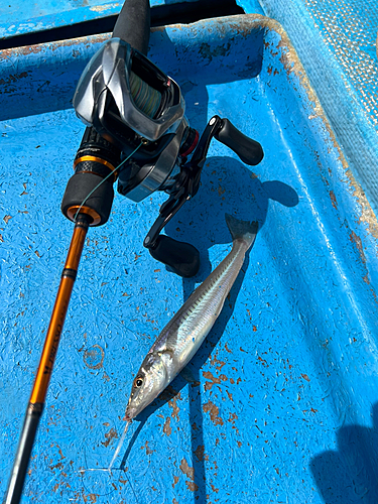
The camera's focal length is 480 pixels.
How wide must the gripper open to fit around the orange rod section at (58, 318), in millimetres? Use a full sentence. Width-wise, the orange rod section at (58, 318) comes in at 9 mm.
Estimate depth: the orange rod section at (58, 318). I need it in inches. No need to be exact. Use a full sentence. Seen from the camera, the orange rod section at (58, 318) lies at a depth of 14 in.
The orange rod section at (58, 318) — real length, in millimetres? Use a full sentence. End to end, the orange rod section at (58, 318) spans about 130 mm.
